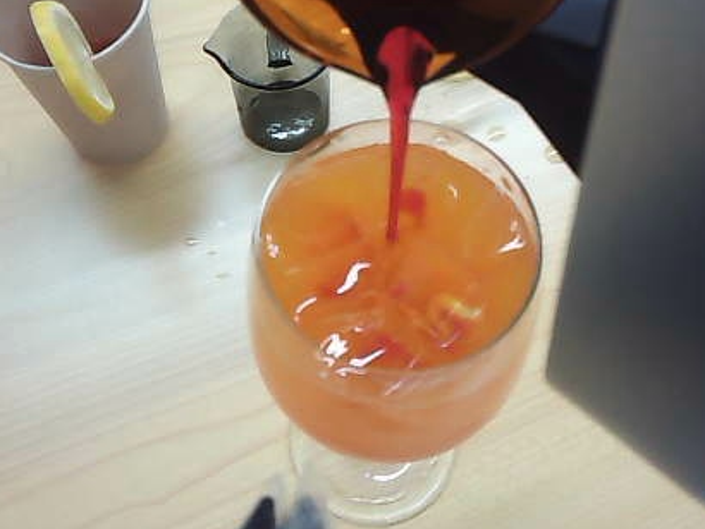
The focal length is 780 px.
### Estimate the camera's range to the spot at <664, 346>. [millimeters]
Its depth is about 65 millimeters.

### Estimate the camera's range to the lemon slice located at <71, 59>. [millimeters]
Its depth is about 298 millimeters.

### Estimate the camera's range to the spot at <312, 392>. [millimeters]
Its depth is about 173 millimeters.

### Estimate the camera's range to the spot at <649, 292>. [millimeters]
Its depth is about 61 millimeters.

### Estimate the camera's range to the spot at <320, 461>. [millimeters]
Its depth is about 346 millimeters.

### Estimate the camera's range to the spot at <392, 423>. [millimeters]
Its depth is about 172 millimeters.

